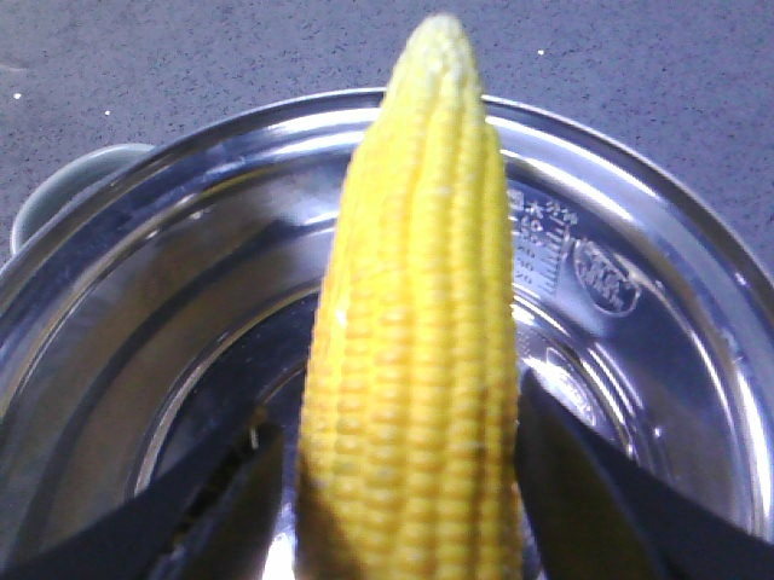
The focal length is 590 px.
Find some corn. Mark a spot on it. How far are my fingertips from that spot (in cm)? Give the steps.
Where the fingertips would meet: pixel (398, 439), depth ≈ 11.7 cm
Corn: pixel (406, 480), depth ≈ 9.9 cm
Forward = object depth - fingertip depth = 9.9 - 11.7 = -1.8 cm
Right of the fingertips ≈ 0.1 cm
Down from the fingertips ≈ 0.2 cm
Distance = sqrt(forward^2 + right^2 + down^2) = sqrt((-1.8)^2 + 0.1^2 + 0.2^2) = 1.8 cm
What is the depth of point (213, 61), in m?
0.467
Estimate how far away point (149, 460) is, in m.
0.212
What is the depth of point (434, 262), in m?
0.111
